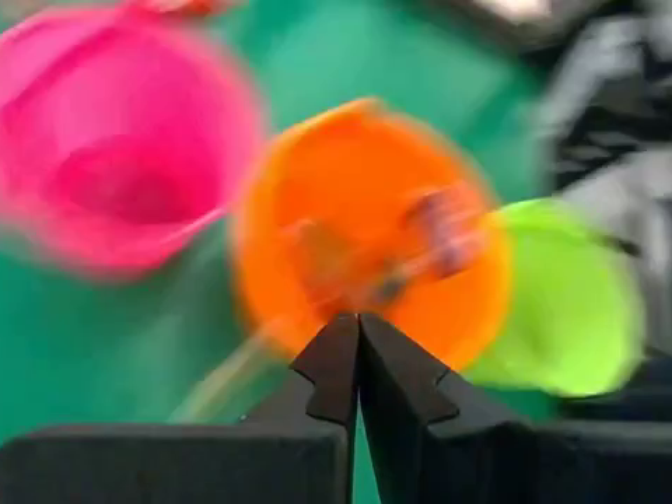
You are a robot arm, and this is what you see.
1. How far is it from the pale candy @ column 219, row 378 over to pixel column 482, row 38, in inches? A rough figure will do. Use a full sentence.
The estimated distance from pixel column 482, row 38 to the pale candy @ column 219, row 378 is 22 inches.
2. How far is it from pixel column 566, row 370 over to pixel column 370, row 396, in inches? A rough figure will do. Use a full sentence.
The estimated distance from pixel column 370, row 396 to pixel column 566, row 370 is 13 inches.
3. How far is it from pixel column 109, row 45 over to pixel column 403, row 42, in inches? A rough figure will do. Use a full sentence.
The estimated distance from pixel column 403, row 42 to pixel column 109, row 45 is 15 inches.
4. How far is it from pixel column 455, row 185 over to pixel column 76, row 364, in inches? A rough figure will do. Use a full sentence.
The estimated distance from pixel column 76, row 364 to pixel column 455, row 185 is 11 inches.
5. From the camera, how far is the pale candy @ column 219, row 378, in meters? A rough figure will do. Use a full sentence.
The estimated depth of the pale candy @ column 219, row 378 from the camera is 0.33 meters.
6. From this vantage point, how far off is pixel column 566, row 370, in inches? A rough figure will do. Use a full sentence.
From where the picture was taken, pixel column 566, row 370 is about 14 inches away.
